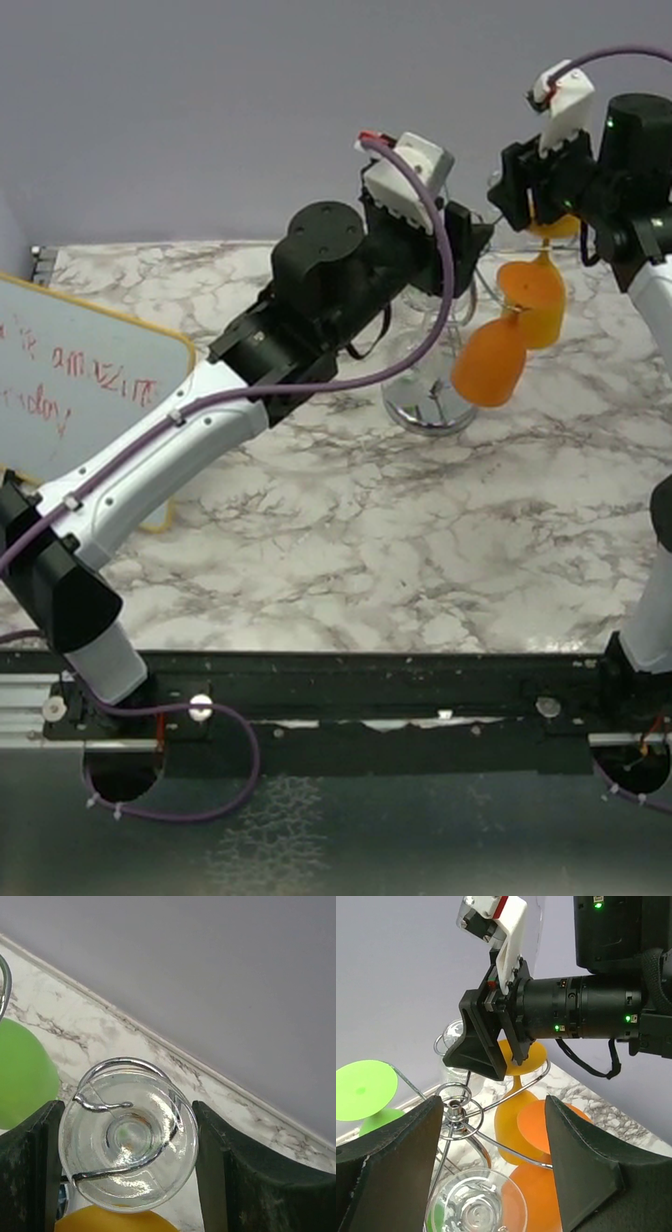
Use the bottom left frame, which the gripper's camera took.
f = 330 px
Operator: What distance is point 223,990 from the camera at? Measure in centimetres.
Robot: 41.1 centimetres
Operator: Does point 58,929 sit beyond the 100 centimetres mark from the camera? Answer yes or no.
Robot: no
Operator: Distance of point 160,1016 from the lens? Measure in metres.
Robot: 0.528 metres
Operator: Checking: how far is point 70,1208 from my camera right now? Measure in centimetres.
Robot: 42.1 centimetres
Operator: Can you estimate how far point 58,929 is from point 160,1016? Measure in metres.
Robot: 0.204 metres
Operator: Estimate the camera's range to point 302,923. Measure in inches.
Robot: 11.8 inches
